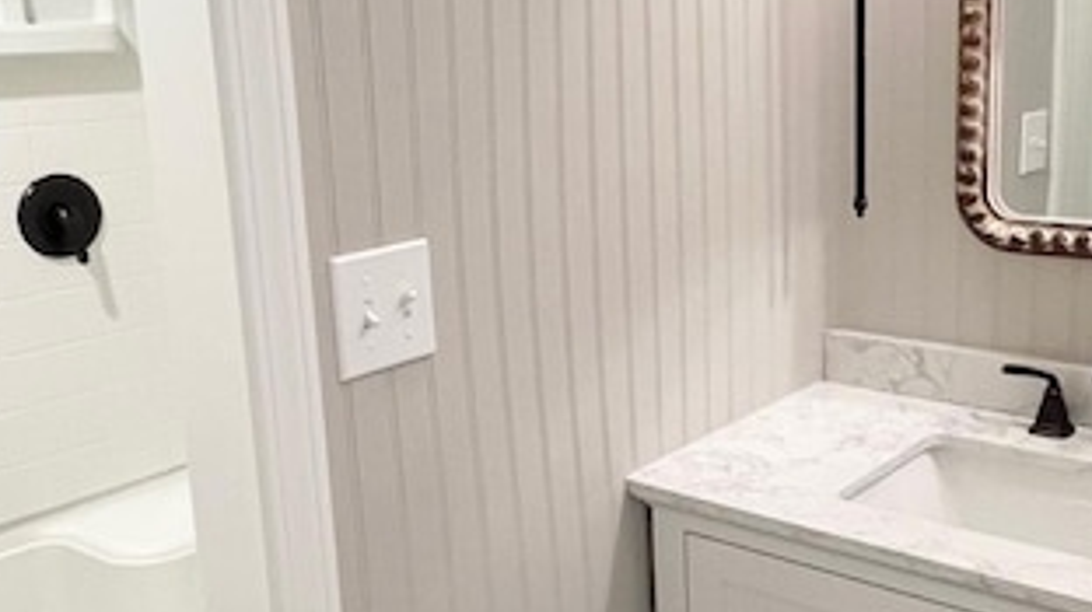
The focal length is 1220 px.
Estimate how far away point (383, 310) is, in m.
1.159
